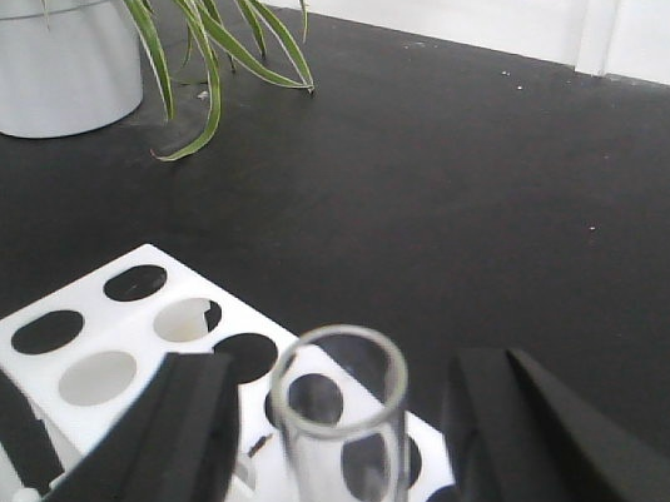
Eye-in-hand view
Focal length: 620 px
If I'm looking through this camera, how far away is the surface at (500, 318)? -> about 0.351 metres
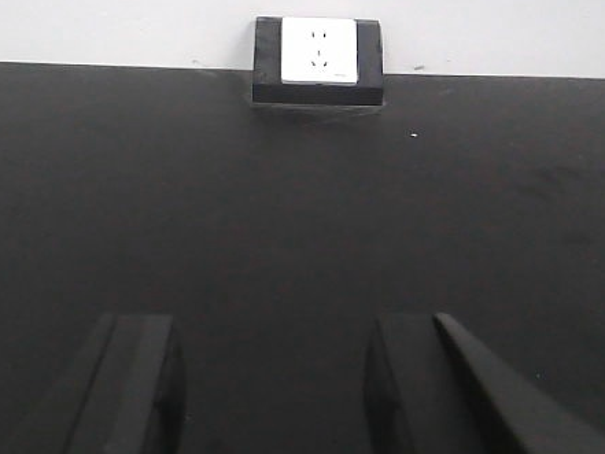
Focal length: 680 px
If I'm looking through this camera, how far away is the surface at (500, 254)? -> about 0.556 metres
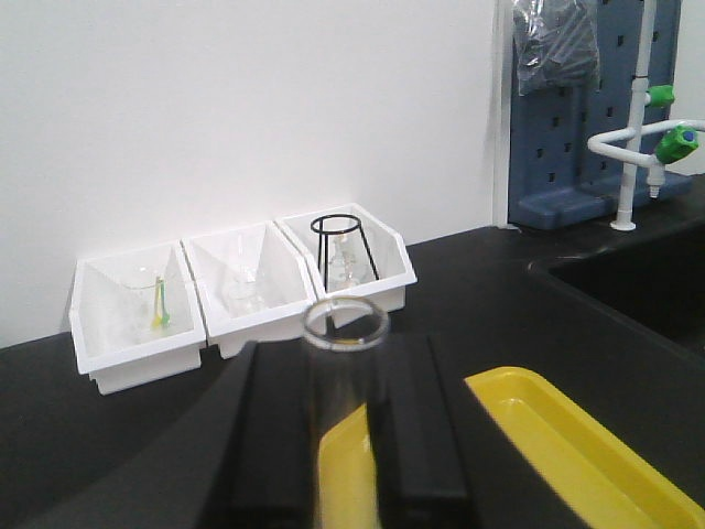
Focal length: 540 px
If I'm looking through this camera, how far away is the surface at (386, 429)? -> about 0.087 metres
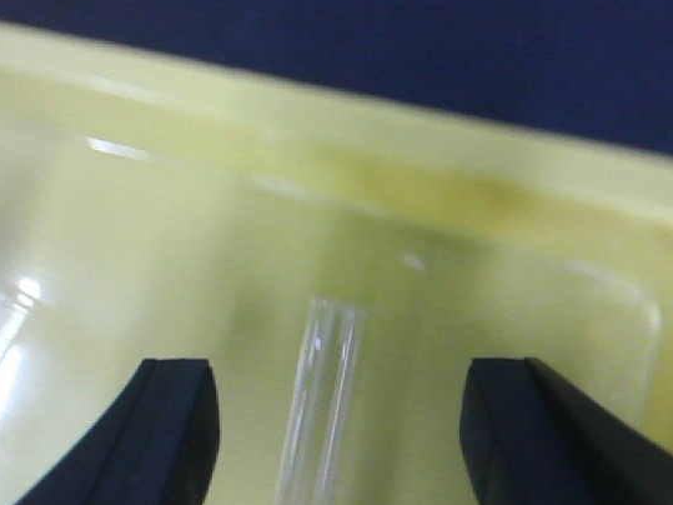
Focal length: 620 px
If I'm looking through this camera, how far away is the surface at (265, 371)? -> about 0.209 metres
